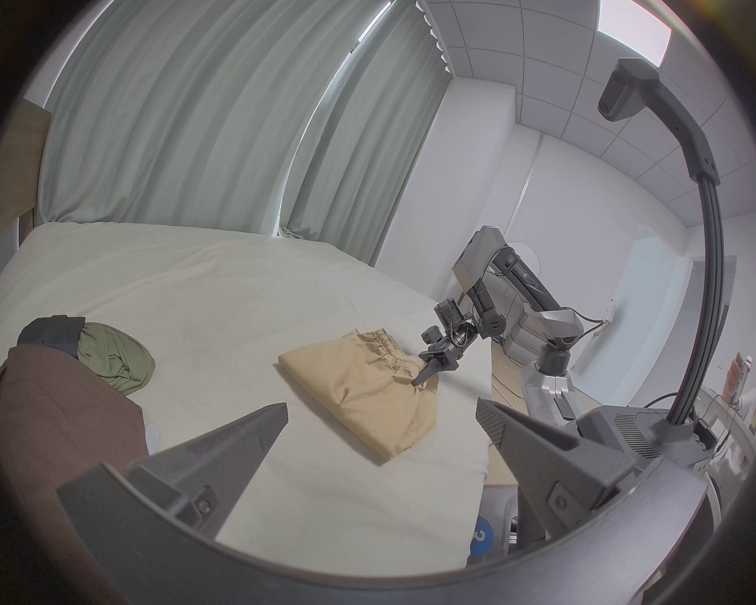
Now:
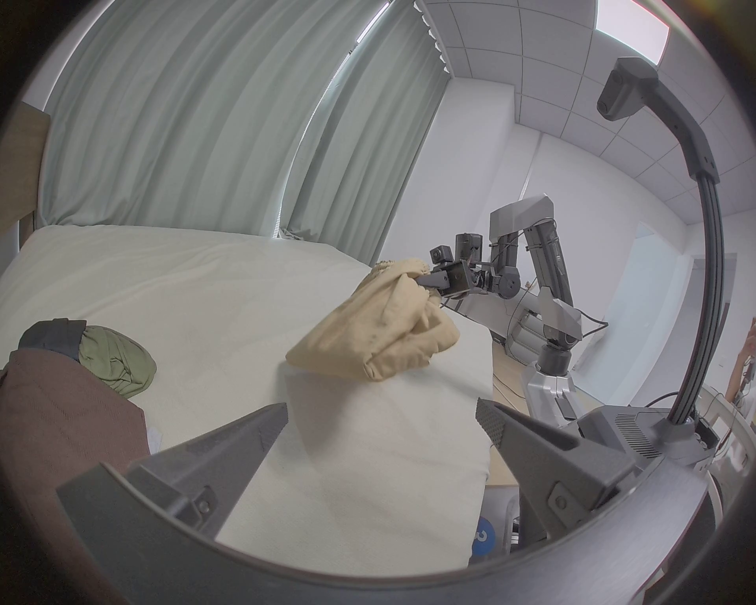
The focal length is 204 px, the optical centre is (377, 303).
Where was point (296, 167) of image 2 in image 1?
[296, 166]
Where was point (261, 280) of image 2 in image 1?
[261, 279]
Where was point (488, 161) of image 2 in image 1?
[488, 161]
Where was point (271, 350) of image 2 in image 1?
[270, 349]
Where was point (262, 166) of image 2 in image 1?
[262, 164]
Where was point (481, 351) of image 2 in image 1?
[480, 351]
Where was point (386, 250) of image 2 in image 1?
[386, 248]
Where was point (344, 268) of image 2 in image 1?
[344, 267]
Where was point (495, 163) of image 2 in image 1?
[495, 163]
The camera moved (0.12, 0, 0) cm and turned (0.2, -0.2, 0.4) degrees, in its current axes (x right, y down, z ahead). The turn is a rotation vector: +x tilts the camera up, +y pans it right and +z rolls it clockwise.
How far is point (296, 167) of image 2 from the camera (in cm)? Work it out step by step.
Same point in image 1: (296, 166)
Lens distortion: too large to triangulate
Estimated depth ≈ 113.1 cm
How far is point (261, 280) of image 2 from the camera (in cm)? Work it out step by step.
Same point in image 1: (261, 279)
Lens distortion: too large to triangulate
Estimated depth ≈ 60.4 cm
